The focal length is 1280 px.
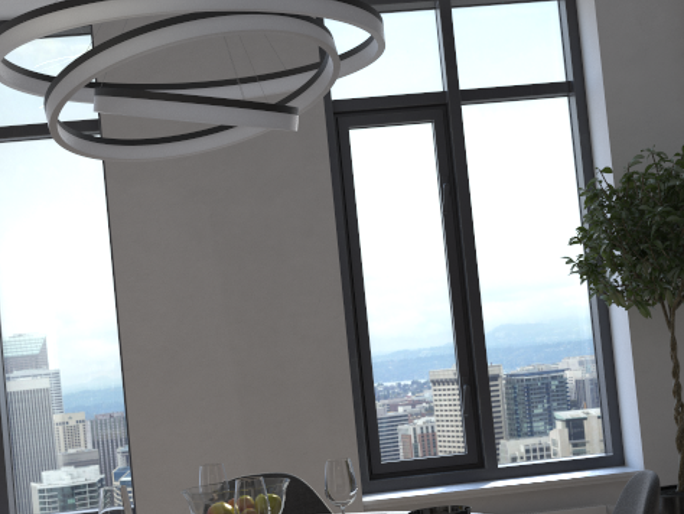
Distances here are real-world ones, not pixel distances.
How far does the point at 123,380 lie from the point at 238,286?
2.53 ft

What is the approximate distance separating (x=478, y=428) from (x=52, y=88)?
11.7 feet

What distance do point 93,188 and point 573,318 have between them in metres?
2.43

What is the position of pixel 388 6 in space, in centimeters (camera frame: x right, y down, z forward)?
(23, -122, 630)

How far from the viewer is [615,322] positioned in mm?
6071

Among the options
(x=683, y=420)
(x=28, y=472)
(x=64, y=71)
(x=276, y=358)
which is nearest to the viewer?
(x=64, y=71)

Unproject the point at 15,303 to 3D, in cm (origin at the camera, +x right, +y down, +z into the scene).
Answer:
(-156, 23, 619)

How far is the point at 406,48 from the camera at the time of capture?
6.37m

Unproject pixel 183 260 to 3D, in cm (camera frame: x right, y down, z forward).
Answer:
(-70, 2, 578)

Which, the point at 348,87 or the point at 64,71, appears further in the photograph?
the point at 348,87

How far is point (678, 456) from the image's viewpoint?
228 inches

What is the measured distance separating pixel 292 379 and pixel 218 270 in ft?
1.93

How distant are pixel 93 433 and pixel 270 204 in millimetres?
1428

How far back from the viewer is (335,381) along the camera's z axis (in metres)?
5.76

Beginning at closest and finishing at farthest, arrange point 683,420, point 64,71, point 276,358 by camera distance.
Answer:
point 64,71 → point 683,420 → point 276,358

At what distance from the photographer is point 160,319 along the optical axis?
575 centimetres

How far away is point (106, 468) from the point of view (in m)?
6.15

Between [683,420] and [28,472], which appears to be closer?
[683,420]

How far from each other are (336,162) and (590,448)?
188 cm

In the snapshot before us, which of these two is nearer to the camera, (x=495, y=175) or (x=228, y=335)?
(x=228, y=335)

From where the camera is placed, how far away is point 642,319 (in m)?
5.83

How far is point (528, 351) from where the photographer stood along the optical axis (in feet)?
20.6

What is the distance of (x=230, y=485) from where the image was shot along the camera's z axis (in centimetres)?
340
